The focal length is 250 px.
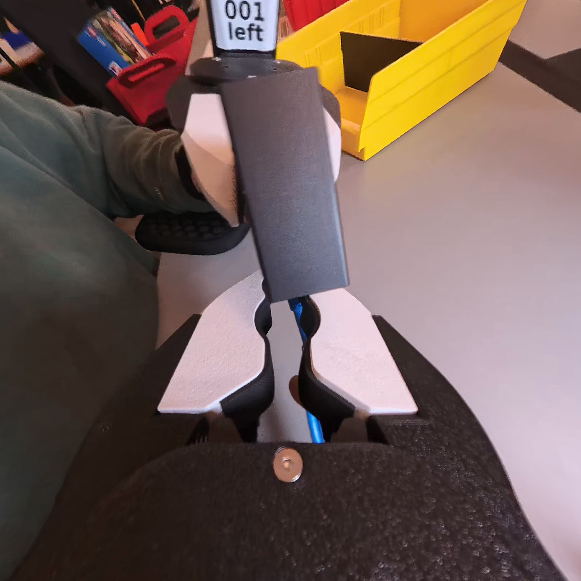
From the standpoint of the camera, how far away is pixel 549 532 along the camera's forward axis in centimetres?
15.0

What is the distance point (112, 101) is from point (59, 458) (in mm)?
1052

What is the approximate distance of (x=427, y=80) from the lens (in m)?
0.309

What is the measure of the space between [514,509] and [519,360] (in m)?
0.200

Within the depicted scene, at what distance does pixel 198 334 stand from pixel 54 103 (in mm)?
364

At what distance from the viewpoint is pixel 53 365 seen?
0.623ft

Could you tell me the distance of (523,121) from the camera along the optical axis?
0.323 metres

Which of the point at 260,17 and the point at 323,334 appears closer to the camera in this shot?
the point at 323,334

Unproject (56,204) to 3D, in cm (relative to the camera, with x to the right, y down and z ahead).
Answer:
(-22.7, -8.3, 24.1)

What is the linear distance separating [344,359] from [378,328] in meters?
0.021

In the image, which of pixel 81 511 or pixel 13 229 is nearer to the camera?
pixel 81 511

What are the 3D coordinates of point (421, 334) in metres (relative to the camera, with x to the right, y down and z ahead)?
(0.114, 0.039, 0.221)

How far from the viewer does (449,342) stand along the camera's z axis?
0.213 meters

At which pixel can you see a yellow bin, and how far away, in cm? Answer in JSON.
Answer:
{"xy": [426, 86], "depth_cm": 31.7}

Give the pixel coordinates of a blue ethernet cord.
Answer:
(296, 308)

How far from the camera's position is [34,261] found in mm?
203

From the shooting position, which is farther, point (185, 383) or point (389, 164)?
point (389, 164)

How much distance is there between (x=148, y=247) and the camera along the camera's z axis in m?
0.350

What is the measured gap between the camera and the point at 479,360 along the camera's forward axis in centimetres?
20.2
